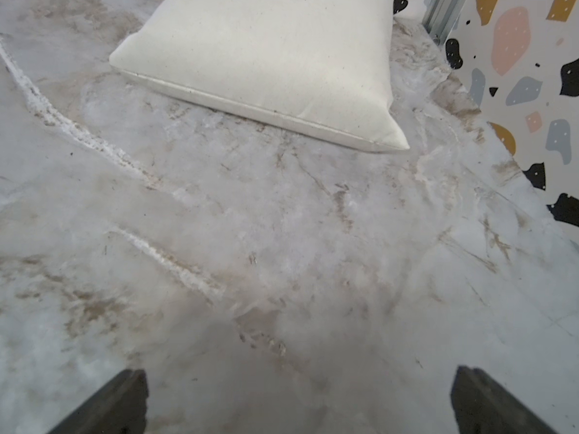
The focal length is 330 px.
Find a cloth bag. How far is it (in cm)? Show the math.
Pixel: (263, 42)
Edge pixels: (140, 29), (391, 29)
Size in the image = 391 - 140 = 251 px
True size: about 15.1 cm
Distance = focal length * true size / size in the image = 330 * 15.1 / 251 = 19.9 cm
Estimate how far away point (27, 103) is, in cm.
21.1
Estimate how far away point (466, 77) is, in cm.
42.2
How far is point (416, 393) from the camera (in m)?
0.155
